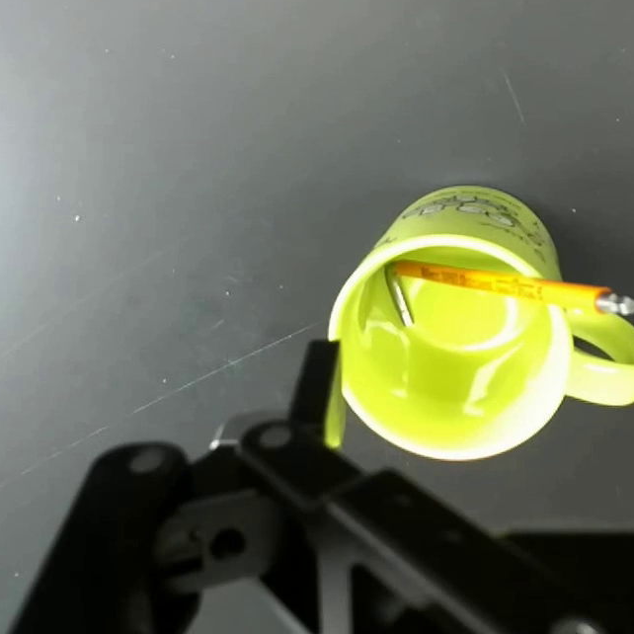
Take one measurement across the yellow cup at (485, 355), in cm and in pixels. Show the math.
Physical size ≈ 8.8 cm
Edge pixels: (376, 243), (549, 421)
Size in pixels = √((549 - 376)² + (421 - 243)²) = 248 px
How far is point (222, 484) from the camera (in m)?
0.112
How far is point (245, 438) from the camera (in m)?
0.114
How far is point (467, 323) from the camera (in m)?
0.344
